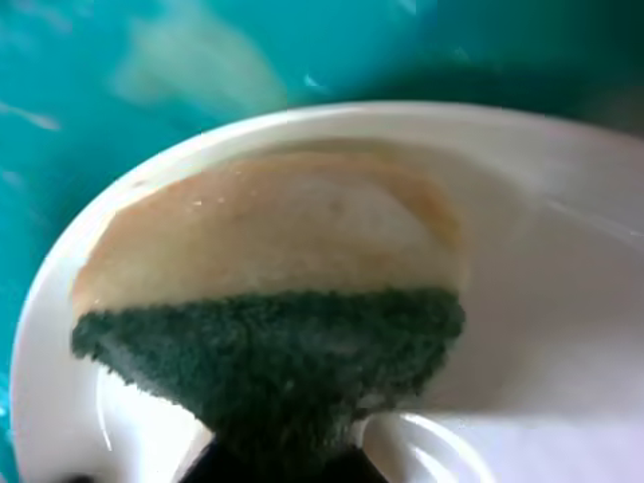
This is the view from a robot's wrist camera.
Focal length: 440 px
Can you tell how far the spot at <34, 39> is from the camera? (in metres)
0.134 m

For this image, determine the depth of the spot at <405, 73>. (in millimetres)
85 mm

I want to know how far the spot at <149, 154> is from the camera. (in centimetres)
12.6 cm

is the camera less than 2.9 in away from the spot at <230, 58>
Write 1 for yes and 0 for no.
0

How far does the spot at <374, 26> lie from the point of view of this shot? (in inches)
3.4 in

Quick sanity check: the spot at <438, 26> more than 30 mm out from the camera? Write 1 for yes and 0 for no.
1

